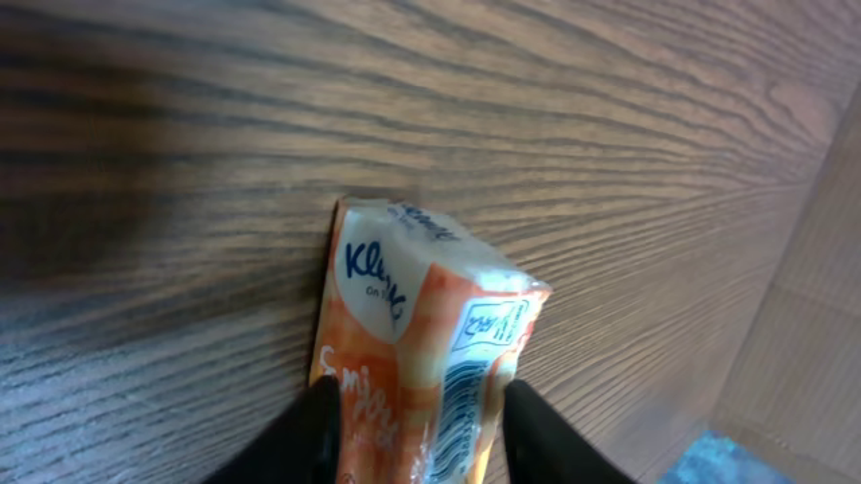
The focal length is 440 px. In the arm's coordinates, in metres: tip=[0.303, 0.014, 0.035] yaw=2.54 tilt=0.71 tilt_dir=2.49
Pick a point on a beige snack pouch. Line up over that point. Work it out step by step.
Beige snack pouch: at (428, 311)
Spot straight below the gripper: (425, 400)
Offset right in the picture ≈ -0.001 m
Offset up in the picture ≈ 0.026 m
Picture right, in the arm's axes = (cos(yaw), sin(yaw)) = (cos(2.54), sin(2.54)) = (-0.824, 0.566)
Picture up, in the arm's axes = (-sin(yaw), cos(yaw)) = (-0.566, -0.824)
Move = offset right × picture right + offset up × picture up = -0.001 × (-0.824, 0.566) + 0.026 × (-0.566, -0.824) = (-0.014, -0.022) m
Goal = tip + move = (0.303, 0.014) + (-0.014, -0.022) = (0.289, -0.008) m
Length of the move = √((-0.014)² + (-0.022)²) = 0.026 m
Lined up to begin with (within 0.02 m)? 0.026 ≥ 0.02, so no
